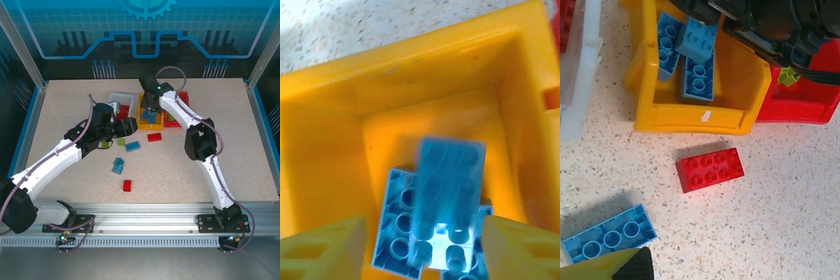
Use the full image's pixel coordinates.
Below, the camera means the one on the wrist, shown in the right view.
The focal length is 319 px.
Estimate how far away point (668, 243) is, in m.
0.291
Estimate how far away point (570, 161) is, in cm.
26.3
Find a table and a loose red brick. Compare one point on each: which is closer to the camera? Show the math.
Table: at (827, 199), depth: about 42.0 cm
Loose red brick: at (710, 169), depth: about 31.4 cm
Compare the depths: 31.4 < 42.0
Closer to the camera: loose red brick
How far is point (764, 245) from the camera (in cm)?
34.7
